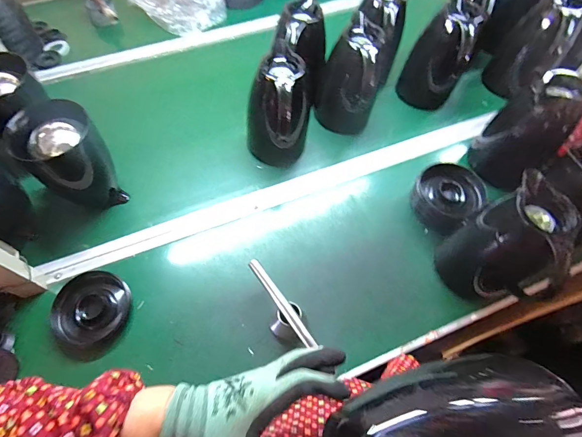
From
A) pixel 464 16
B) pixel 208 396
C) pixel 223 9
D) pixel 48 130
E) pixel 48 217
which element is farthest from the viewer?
pixel 223 9

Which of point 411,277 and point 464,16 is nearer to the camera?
point 411,277

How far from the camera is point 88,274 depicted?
55.3 centimetres

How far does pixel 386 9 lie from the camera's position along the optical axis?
2.322 feet

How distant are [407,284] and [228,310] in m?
0.323

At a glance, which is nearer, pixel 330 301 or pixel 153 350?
pixel 153 350

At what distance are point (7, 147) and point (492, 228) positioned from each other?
2.547 feet

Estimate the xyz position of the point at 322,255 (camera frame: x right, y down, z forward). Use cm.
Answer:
(5.7, 7.0, 64.5)

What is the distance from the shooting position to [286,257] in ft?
2.081

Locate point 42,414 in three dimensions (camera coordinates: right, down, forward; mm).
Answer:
(-216, 170, 272)

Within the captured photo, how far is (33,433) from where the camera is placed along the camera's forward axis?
0.261 metres

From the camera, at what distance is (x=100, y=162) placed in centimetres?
58.6

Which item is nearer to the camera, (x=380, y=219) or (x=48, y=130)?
(x=48, y=130)

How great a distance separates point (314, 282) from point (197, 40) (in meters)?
0.734

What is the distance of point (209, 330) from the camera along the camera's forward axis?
1.813ft

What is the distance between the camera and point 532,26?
798 mm

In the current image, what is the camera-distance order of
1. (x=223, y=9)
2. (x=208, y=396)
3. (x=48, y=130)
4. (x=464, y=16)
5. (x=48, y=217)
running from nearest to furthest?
(x=208, y=396) < (x=48, y=130) < (x=48, y=217) < (x=464, y=16) < (x=223, y=9)

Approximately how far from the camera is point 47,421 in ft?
0.882

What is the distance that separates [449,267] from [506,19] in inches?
27.85

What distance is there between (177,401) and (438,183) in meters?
0.582

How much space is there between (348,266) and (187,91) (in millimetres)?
577

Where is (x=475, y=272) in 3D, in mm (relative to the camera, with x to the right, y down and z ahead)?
(307, 92, 598)

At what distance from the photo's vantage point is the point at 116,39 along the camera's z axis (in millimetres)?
974
